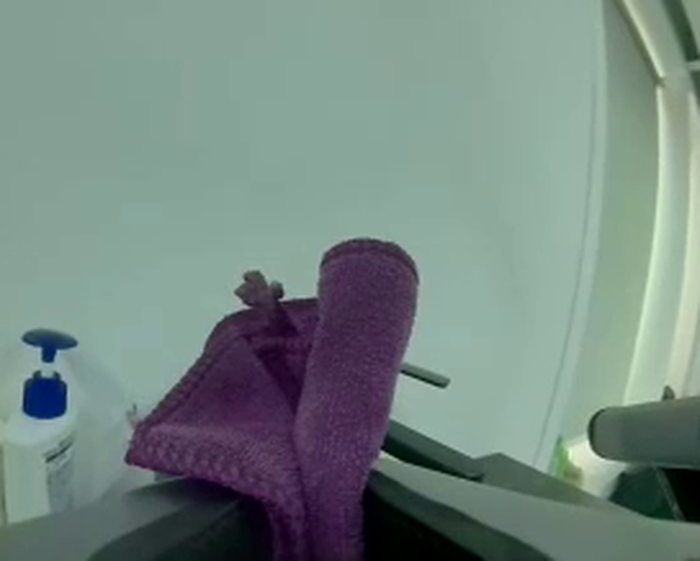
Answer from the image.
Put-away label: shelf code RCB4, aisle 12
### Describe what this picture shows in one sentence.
A gripper holds a folded purple cloth in front of a plain pale wall, with a white pump bottle standing at the left.

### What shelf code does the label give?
The shelf code is RCB4.

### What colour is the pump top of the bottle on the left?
The pump top is blue.

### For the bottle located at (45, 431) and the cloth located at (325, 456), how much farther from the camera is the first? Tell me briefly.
4.7 inches more distance.

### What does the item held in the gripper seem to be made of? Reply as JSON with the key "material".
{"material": "soft, fuzzy fabric"}

